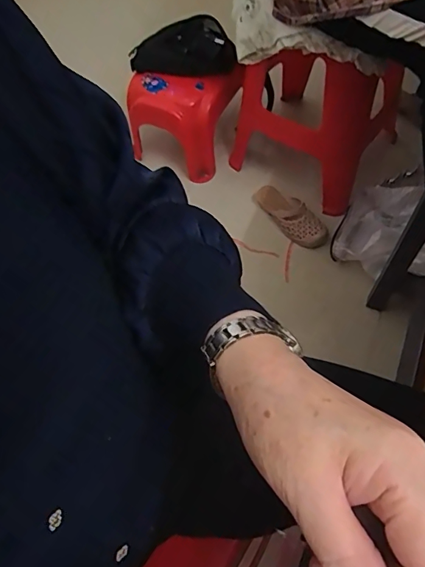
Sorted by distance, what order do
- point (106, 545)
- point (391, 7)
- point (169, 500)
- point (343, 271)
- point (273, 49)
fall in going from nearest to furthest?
point (106, 545), point (169, 500), point (391, 7), point (273, 49), point (343, 271)

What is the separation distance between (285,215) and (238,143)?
0.811ft

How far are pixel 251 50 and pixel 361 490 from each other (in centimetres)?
95.9

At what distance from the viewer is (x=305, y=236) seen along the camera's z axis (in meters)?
1.137

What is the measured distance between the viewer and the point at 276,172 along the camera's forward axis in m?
1.238

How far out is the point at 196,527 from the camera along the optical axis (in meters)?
0.374

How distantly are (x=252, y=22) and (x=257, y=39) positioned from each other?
3.3cm

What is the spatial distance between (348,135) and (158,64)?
1.750 ft

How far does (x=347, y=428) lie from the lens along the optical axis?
0.177 meters

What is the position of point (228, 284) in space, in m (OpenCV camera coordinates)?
(0.010, 0.001, 0.283)

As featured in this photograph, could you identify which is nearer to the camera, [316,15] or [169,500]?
[169,500]

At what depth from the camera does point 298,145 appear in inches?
42.22

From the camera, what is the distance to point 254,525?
1.226 feet

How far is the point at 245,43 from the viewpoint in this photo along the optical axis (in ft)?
3.075

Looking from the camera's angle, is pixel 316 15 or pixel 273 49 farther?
pixel 273 49

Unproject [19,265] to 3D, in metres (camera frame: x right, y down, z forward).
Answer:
(-0.125, -0.012, 0.284)

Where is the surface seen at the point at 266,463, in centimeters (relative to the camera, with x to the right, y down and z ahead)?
(2.3, 7.6, 18.6)

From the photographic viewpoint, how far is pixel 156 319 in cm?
29.6

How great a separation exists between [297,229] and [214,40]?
21.33 inches

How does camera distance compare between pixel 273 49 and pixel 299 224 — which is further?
pixel 299 224

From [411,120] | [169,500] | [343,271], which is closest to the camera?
[169,500]

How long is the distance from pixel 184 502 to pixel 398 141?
47.10 inches

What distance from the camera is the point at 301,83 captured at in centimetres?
132.8
